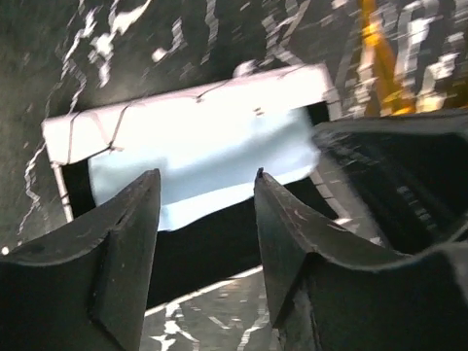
The forward distance from the fingertips along the gripper's axis to the light blue sheet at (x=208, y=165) is 4.9 cm.
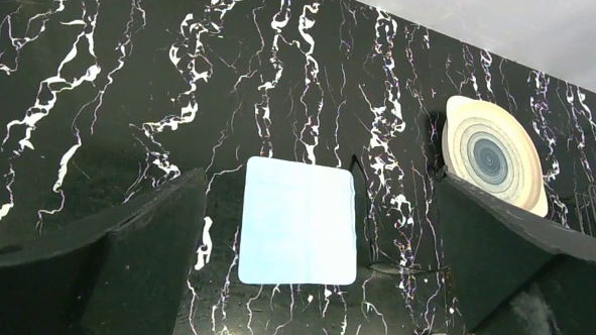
The forward distance from the fingertips along the gripper's axis to the pale blue cloth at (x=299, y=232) is 11.6 cm.
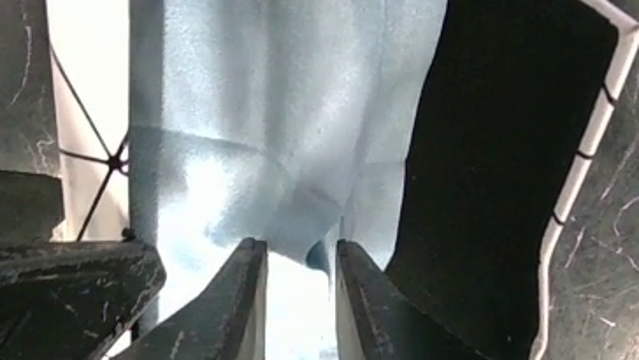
The forward distance from the fingertips along the gripper's axis to the light blue cloth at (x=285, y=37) is 1.9 cm.
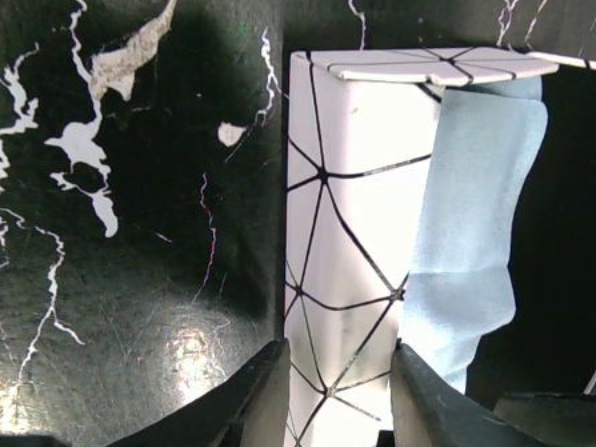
The forward distance from the fingertips along the gripper's axis to the light blue cloth at (x=459, y=296) is 2.4 cm.
